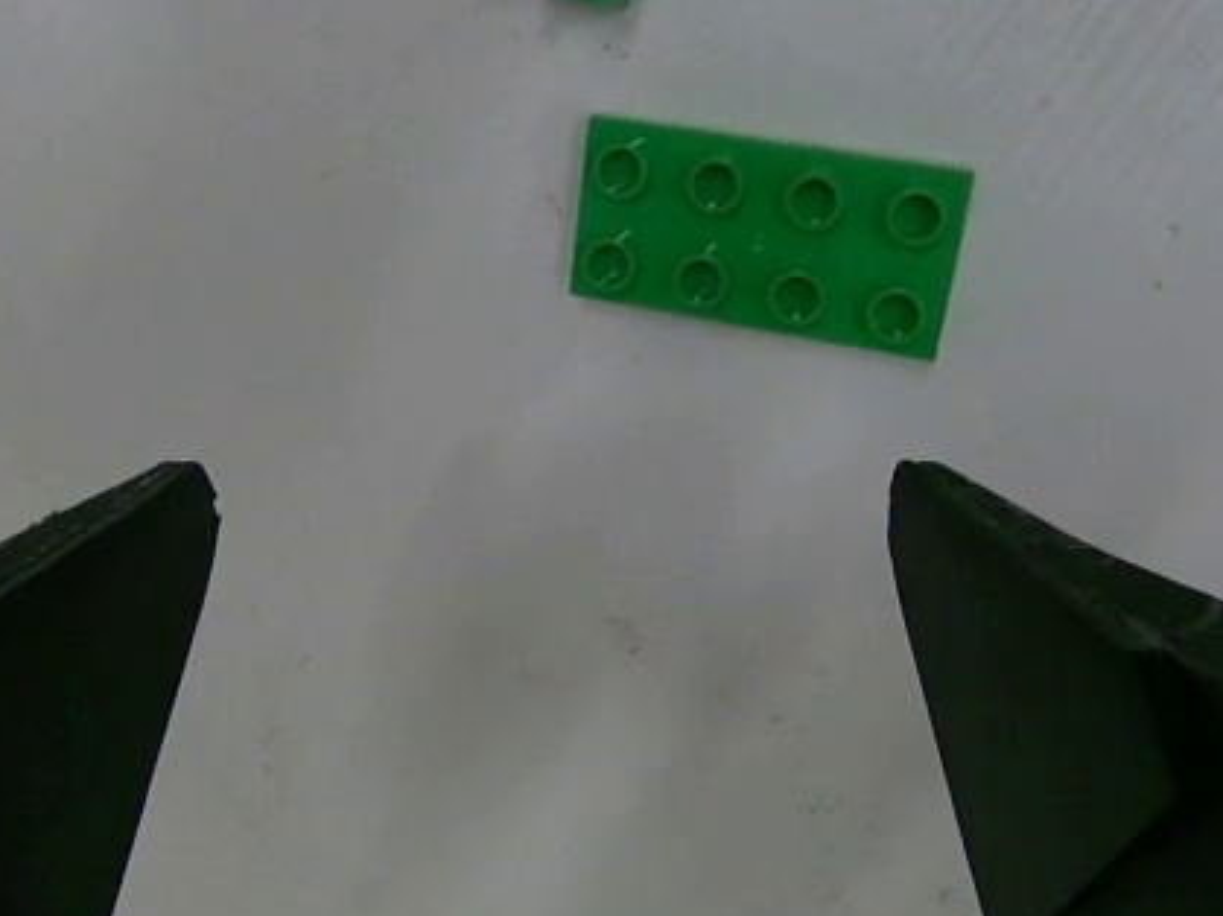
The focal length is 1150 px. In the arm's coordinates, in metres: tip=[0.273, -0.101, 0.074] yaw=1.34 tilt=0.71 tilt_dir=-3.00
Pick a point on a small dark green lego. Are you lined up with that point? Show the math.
Small dark green lego: pixel (757, 231)
Going straight down, the gripper lands at: (656, 374)
Offset right in the image: about 0.019 m
Offset up in the image: about 0.028 m
Image right, in the arm's axes = (cos(yaw), sin(yaw)) = (cos(1.34), sin(1.34)) = (0.229, 0.973)
Image up, in the arm's axes = (-sin(yaw), cos(yaw)) = (-0.973, 0.229)
Move = offset right * image right + offset up * image up = 0.019 * (0.229, 0.973) + 0.028 * (-0.973, 0.229) = (-0.023, 0.025) m
Goal = tip + move = (0.273, -0.101) + (-0.023, 0.025) = (0.250, -0.076) m
Distance to move = sqrt((-0.023)^2 + 0.025^2) = 0.034 m
Lined up (within 0.02 m)? 0.034 >= 0.02, so no
